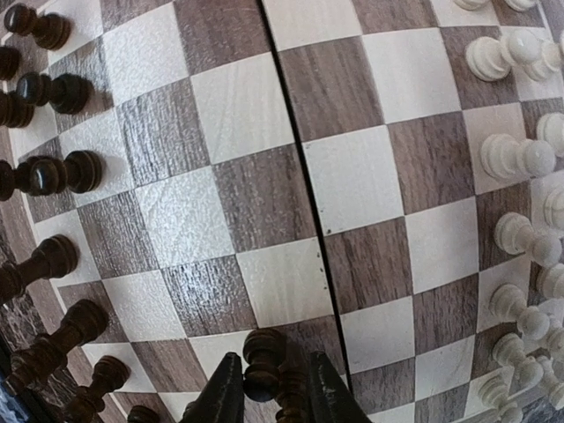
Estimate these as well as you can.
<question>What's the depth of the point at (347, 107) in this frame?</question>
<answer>It's about 8.9cm away.</answer>
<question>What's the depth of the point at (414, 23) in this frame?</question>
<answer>It's about 8.1cm away.</answer>
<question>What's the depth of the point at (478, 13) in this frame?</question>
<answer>It's about 7.7cm away.</answer>
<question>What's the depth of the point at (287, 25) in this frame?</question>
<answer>It's about 8.4cm away.</answer>
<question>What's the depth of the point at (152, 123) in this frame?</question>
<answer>It's about 9.4cm away.</answer>
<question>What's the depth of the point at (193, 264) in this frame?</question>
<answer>It's about 10.3cm away.</answer>
